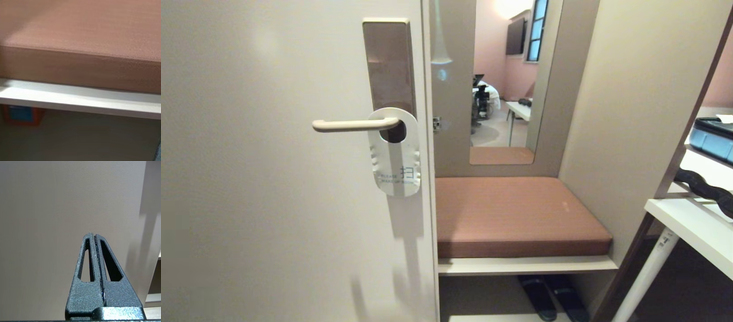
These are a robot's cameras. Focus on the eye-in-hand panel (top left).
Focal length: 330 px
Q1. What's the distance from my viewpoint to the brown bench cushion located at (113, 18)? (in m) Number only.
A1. 0.773

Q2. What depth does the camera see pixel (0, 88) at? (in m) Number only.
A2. 0.740

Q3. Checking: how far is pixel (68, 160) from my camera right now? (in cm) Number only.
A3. 101.7

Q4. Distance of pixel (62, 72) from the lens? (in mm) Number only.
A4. 711

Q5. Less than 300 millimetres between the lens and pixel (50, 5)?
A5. no

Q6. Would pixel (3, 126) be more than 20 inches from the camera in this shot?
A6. yes

